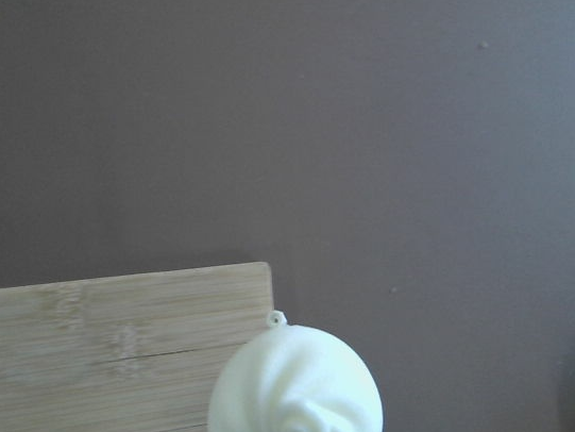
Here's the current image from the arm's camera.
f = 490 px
- Quick one: depth of the surface at (120, 405), in cm? No need to be exact. Answer in JSON.
- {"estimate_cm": 18}
- I'm trying to figure out if the surface at (564, 117) or the surface at (26, 419) is closer to the camera. Which? Answer in JSON.
- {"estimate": "surface at (26, 419)"}
- How far from the surface at (26, 430) is the surface at (569, 238), in cm? No need to be exact. Answer in JSON.
- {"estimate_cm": 26}
- Seen from the camera, which is farther off, the surface at (569, 238) or the surface at (26, 430)? Answer in JSON.
- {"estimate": "surface at (569, 238)"}
- Tell me which of the surface at (254, 301) and the surface at (559, 67) is more distant from the lens. Answer in JSON.
- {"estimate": "surface at (559, 67)"}
- What distance is there between the surface at (559, 67) and the surface at (254, 301), in cm? No need to be exact. Answer in JSON.
- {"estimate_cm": 20}
